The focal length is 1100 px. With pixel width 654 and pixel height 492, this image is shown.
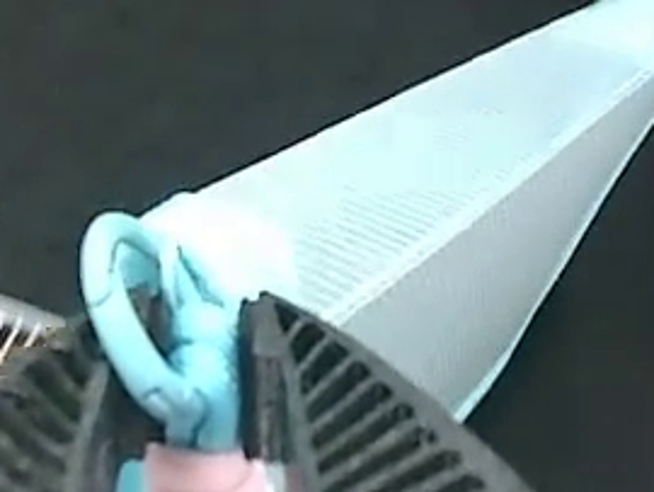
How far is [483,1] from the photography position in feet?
1.209

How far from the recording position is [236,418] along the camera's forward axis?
0.128 meters

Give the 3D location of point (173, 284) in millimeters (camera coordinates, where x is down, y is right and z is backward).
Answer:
(5, -18, -130)

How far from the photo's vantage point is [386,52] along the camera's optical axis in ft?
1.176

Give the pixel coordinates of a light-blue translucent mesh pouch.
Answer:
(473, 178)

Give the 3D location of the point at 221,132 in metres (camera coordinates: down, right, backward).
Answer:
(-0.036, -0.033, -0.342)

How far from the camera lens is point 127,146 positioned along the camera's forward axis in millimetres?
335

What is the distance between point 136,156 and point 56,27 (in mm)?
49

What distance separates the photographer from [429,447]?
0.331 feet

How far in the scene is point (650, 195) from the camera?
0.363m

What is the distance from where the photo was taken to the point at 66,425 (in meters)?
0.105

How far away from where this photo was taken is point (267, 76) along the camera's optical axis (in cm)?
34.9

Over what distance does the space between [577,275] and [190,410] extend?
24.8cm
